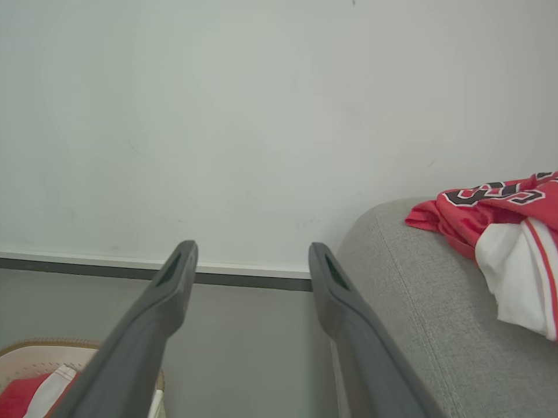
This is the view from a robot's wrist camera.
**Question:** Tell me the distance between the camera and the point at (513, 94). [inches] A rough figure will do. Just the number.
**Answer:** 19

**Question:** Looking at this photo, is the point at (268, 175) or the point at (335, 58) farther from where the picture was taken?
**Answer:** point at (268, 175)

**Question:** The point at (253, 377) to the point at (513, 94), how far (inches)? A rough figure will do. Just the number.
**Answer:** 26

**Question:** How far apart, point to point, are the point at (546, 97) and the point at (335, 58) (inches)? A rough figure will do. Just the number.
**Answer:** 14

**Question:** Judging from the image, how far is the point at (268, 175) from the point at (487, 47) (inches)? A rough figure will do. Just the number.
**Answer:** 16

